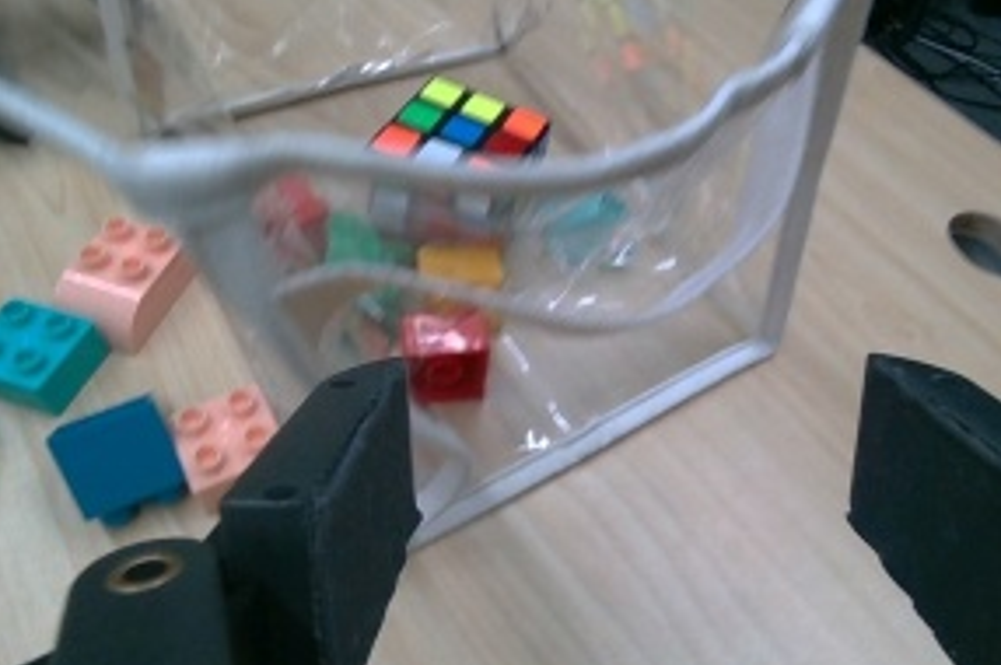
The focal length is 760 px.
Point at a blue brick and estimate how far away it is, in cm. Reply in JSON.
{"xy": [33, 358], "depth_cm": 25.7}
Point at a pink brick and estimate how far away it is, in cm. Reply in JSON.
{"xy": [124, 281], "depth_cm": 28.1}
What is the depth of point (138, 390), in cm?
27.8
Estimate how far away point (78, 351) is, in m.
0.267
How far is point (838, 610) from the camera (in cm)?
27.1
